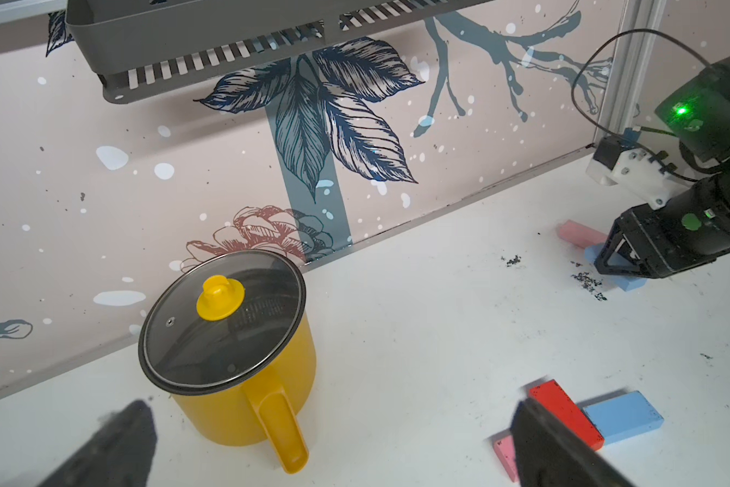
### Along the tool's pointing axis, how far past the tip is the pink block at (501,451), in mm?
143 millimetres

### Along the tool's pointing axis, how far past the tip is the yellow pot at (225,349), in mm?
184 millimetres

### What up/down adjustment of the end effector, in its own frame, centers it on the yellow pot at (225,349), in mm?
down 173 millimetres

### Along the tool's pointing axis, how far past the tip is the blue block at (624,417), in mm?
159 millimetres

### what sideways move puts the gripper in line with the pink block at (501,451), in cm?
right 15.8 centimetres

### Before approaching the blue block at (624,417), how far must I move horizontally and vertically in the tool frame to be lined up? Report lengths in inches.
right 10.8 inches, down 9.0 inches

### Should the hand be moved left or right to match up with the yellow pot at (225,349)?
left

